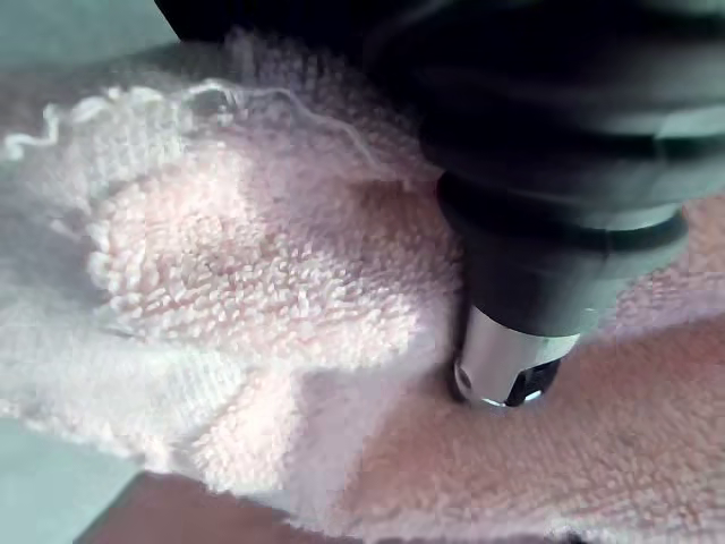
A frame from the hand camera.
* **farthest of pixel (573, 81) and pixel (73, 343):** pixel (73, 343)
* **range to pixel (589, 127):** 6.9cm
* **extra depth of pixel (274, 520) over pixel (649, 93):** 7.7cm
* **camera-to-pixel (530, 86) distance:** 6.8cm
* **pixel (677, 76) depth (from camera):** 5.9cm
